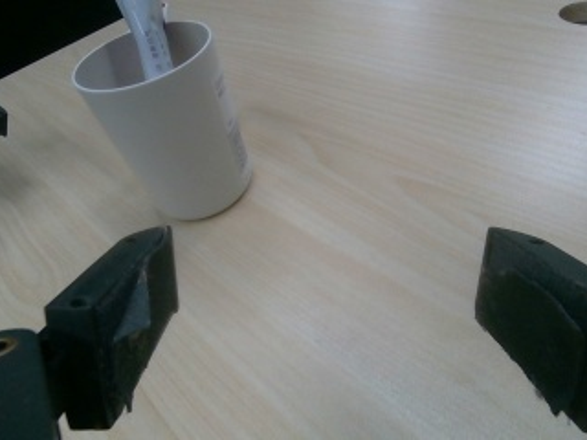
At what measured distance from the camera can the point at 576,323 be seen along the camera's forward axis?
0.228ft

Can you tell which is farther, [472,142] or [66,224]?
[66,224]

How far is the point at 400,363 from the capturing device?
176 mm

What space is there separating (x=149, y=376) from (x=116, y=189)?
15.8 cm

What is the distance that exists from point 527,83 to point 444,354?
226mm

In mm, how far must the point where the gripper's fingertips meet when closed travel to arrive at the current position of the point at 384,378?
92

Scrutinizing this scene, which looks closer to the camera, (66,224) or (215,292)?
(215,292)

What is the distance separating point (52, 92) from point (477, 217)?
0.454 meters

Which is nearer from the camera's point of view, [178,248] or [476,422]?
[476,422]

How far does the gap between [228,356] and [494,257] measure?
0.459 ft

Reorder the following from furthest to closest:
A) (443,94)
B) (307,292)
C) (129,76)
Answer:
(443,94) → (129,76) → (307,292)

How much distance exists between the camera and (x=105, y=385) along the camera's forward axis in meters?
0.066

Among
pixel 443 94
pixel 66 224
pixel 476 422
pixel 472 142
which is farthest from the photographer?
pixel 443 94

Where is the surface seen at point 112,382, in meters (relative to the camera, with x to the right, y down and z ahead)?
(-0.031, 0.028, 0.067)

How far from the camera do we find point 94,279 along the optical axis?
0.235 ft

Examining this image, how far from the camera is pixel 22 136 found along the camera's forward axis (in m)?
0.385

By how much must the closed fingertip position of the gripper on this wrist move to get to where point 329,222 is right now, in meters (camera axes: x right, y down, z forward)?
(0.014, -0.005, 0.125)

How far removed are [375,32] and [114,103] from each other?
0.971ft

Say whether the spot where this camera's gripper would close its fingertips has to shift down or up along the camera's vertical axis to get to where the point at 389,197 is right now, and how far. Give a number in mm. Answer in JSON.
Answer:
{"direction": "up", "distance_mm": 20}

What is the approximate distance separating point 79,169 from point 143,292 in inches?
11.52

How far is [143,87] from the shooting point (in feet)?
0.601

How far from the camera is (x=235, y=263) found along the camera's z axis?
0.755ft

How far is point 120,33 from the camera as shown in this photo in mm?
528

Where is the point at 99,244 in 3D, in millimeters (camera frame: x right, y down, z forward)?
(-128, 16, 261)

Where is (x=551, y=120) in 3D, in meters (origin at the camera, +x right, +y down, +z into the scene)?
(0.169, -0.066, 0.262)

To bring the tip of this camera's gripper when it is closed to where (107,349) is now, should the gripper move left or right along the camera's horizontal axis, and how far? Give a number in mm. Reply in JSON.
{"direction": "left", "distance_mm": 39}

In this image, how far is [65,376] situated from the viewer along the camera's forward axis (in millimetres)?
65
